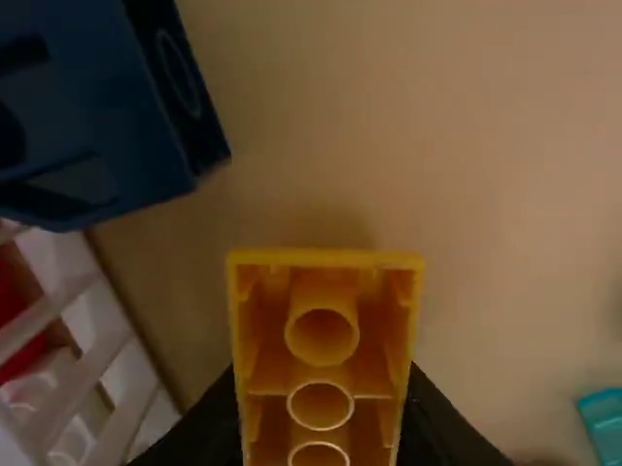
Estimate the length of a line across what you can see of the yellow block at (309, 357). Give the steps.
True size ≈ 3.1 cm
Opposite edges: (233, 357), (411, 357)
Apparent size = 411 - 233 = 178 px
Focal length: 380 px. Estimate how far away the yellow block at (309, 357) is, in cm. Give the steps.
Distance from the camera = focal length · true size / apparent size = 380 · 3.1 / 178 = 6.6 cm
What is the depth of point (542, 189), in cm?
7.8
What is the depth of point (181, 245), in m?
0.088
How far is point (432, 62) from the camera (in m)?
0.071
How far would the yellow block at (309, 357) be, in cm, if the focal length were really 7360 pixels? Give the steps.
Distance from the camera = focal length · true size / apparent size = 7360 · 3.1 / 178 = 128.2 cm
